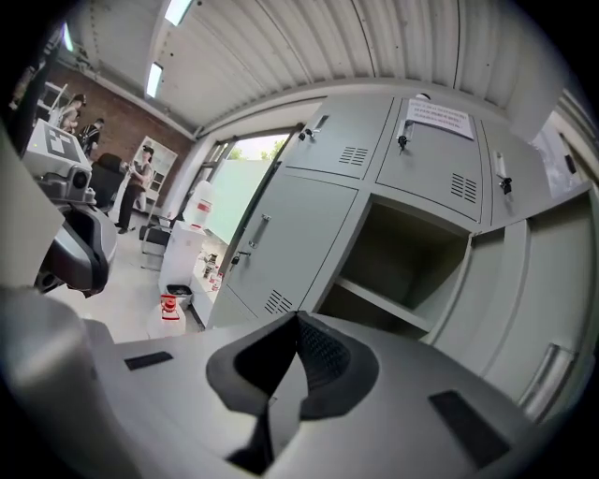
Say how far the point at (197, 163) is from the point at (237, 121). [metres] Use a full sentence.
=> From the point at (197, 163) to the point at (237, 121) it is 1.5 m.
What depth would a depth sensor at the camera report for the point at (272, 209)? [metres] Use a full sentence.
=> In camera coordinates, the point at (272, 209) has a depth of 0.4 m.
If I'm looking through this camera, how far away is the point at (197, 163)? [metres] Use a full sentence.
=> The point at (197, 163) sits 2.7 m from the camera.
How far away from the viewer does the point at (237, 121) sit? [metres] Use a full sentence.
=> The point at (237, 121) is at a depth of 1.9 m.
